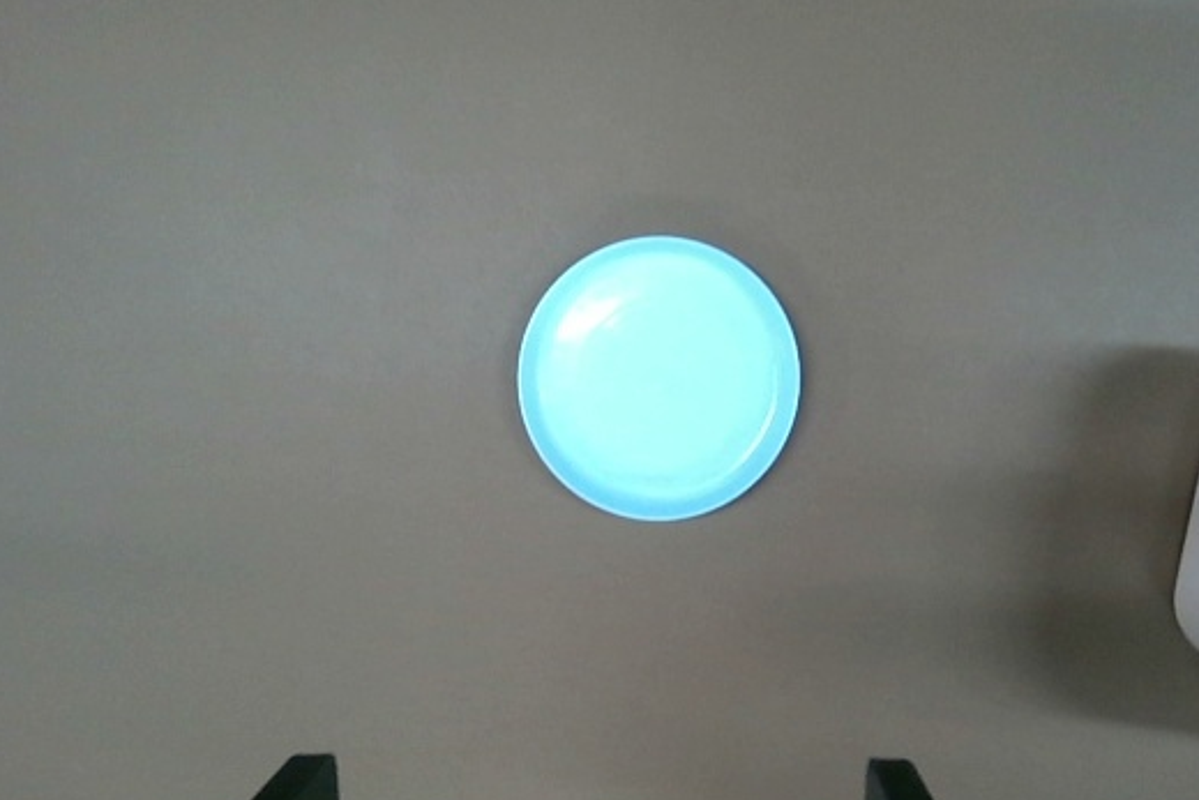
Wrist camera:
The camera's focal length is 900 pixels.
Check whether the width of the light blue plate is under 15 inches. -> Yes.
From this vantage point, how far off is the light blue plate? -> About 23.5 inches.
